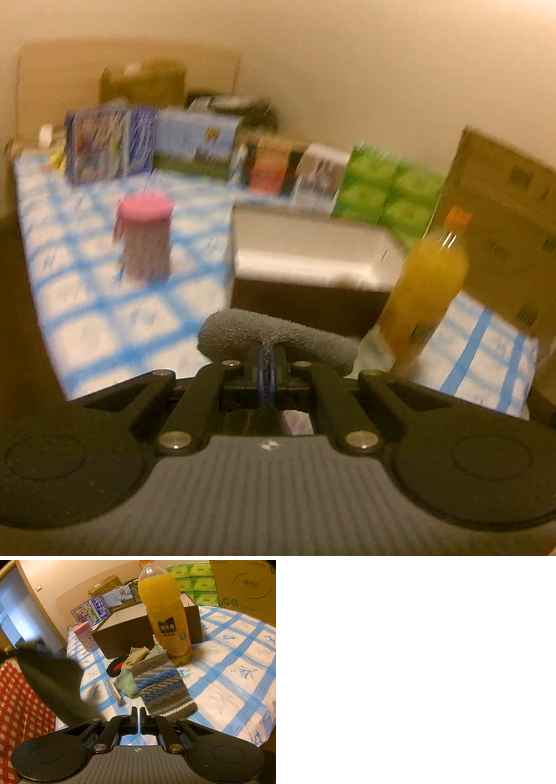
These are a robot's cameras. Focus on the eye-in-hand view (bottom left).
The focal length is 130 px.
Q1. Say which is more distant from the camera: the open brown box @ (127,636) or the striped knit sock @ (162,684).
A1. open brown box

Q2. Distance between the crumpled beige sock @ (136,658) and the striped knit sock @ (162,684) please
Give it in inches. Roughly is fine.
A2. 5

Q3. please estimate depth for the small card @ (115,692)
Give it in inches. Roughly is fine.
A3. 12

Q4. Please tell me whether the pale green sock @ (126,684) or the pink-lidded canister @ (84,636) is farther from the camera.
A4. pink-lidded canister

